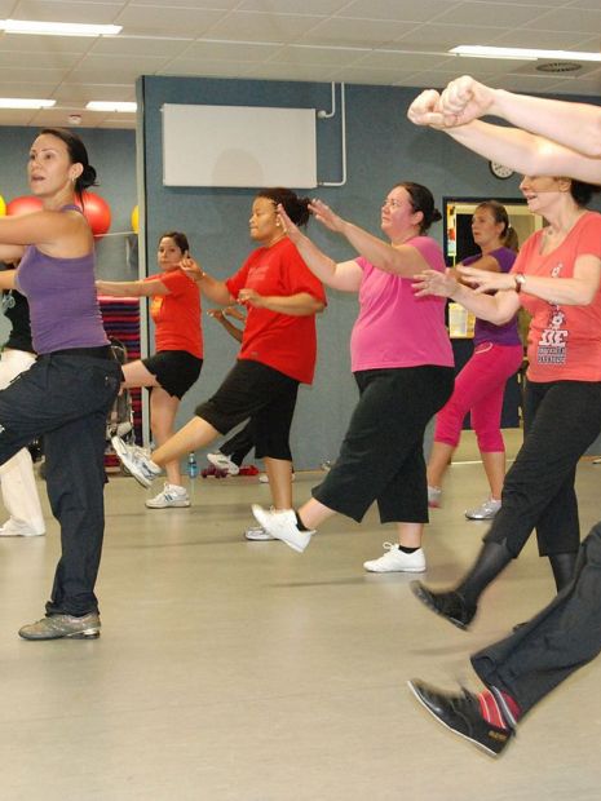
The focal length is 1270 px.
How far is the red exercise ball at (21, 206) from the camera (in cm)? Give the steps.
Endpoints: (6, 208), (41, 202)
True size: about 30.7 cm
Apparent size = sqrt((41 - 6)^2 + (208 - 202)^2) = 36 px
Depth = focal length * true size / apparent size = 1270 * 30.7 / 36 = 1083.0 cm
